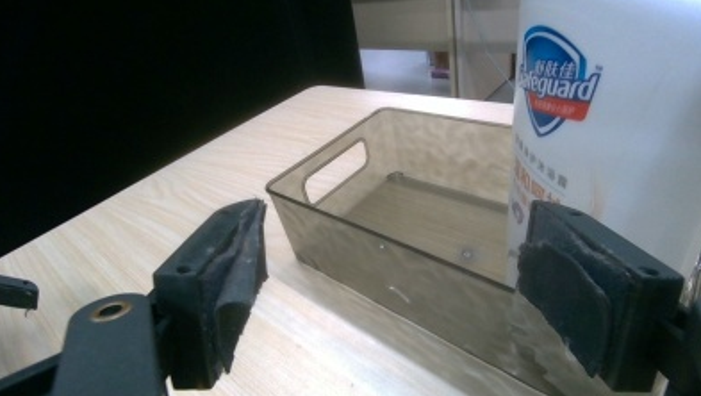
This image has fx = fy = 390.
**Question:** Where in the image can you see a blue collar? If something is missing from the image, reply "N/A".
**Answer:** N/A

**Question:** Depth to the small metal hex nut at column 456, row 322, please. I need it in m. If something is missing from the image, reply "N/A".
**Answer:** N/A

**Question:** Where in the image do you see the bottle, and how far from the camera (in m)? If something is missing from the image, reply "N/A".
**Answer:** column 625, row 116, 0.115 m

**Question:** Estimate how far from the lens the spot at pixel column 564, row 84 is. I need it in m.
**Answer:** 0.130 m

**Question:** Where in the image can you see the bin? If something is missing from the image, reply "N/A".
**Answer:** column 409, row 223

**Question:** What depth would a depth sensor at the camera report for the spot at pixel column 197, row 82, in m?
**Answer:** 1.325 m

